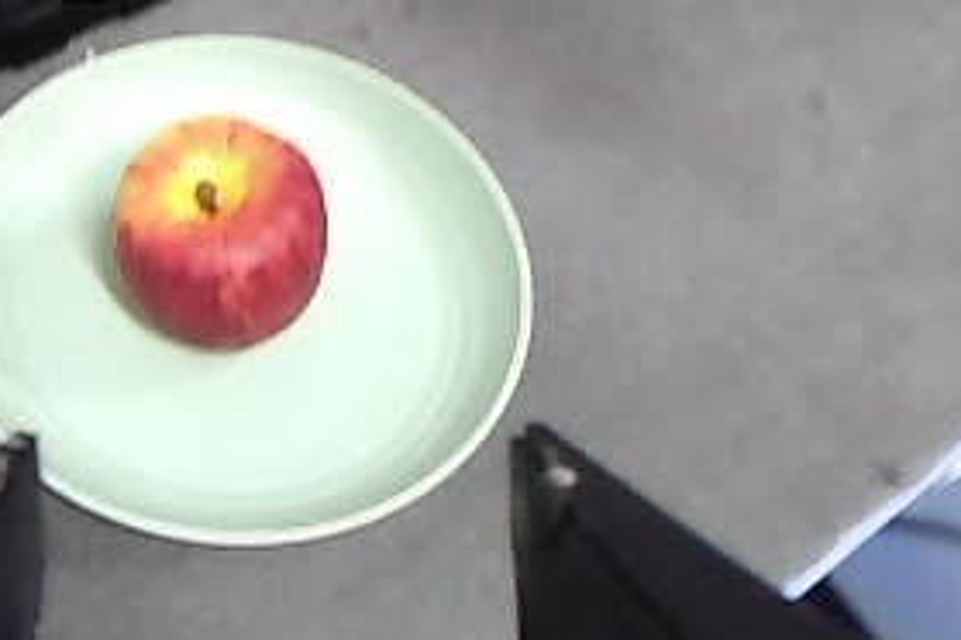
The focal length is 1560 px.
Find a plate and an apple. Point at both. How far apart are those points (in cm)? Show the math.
Plate: at (394, 376), depth ≈ 52.3 cm
Apple: at (215, 228), depth ≈ 48.1 cm
Difference across the image ≈ 7.8 cm
Depth difference = 52.3 - 48.1 = 4.2 cm
Straight-line distance = √(difference across the image² + depth difference²) = √(7.8² + 4.2²) = 8.9 cm
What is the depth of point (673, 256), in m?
0.572
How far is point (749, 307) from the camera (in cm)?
56.2
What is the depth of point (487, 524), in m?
0.501
